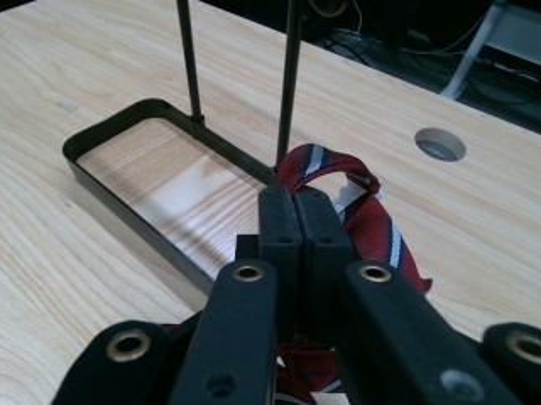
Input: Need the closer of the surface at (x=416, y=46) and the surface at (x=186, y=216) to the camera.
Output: The surface at (x=186, y=216).
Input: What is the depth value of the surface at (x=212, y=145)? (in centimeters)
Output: 31.5 cm.
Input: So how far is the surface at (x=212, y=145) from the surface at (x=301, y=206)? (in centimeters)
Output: 23.0 cm.
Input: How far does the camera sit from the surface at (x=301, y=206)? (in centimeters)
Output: 9.8 cm.
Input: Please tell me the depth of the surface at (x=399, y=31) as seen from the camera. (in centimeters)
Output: 143.0 cm.
